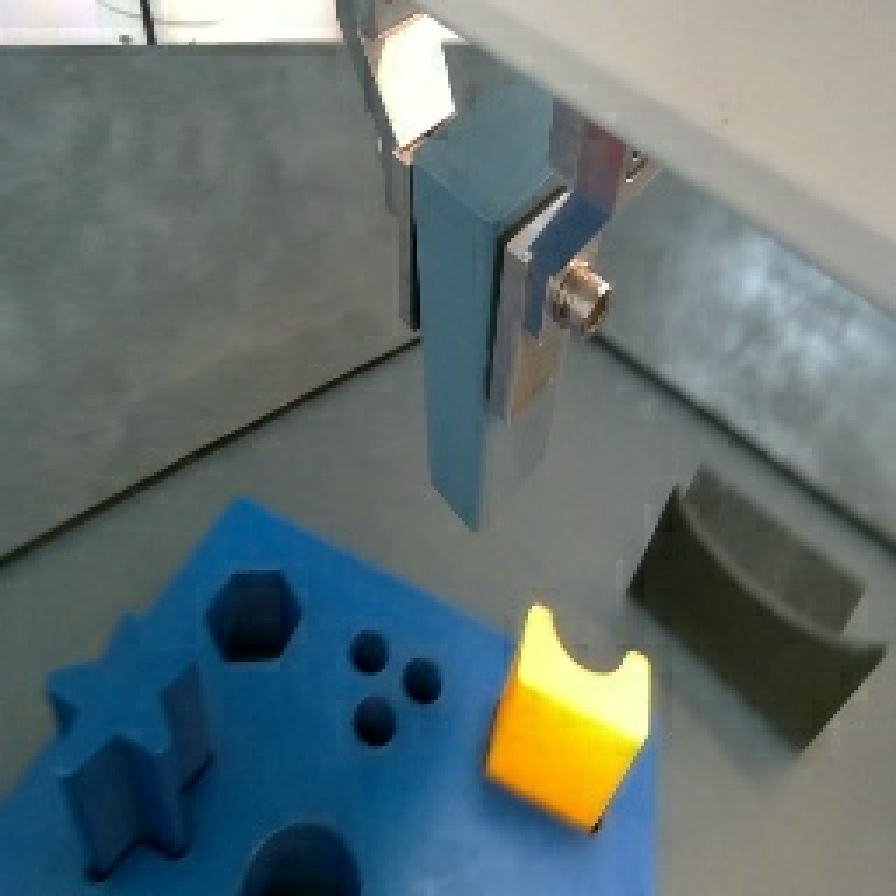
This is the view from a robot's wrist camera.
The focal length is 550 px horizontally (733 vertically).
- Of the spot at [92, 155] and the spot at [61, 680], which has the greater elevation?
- the spot at [92, 155]
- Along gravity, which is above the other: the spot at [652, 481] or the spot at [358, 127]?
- the spot at [358, 127]
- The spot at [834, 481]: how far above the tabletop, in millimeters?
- about 17 mm
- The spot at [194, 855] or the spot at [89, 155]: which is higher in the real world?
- the spot at [89, 155]
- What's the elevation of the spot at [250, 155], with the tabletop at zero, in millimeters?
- about 116 mm
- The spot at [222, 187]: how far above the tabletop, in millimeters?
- about 105 mm
